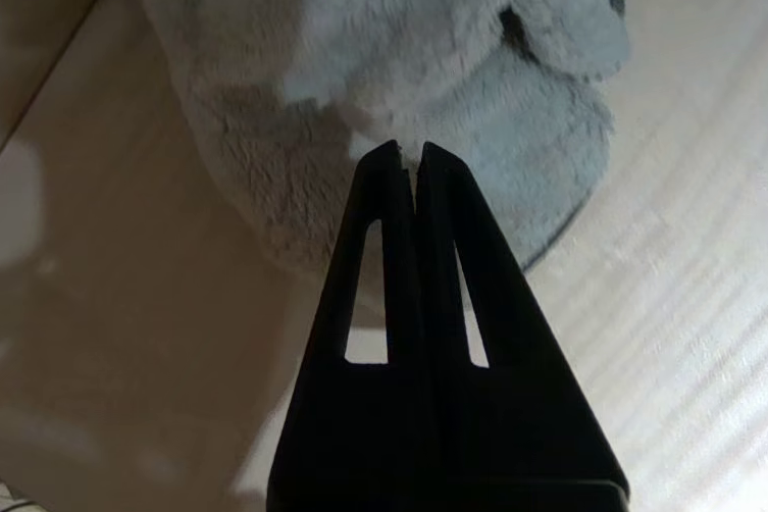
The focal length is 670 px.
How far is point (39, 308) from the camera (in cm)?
21.4
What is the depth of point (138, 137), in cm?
20.8
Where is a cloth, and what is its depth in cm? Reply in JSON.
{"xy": [369, 9], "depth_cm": 14.4}
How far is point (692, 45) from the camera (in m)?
0.201
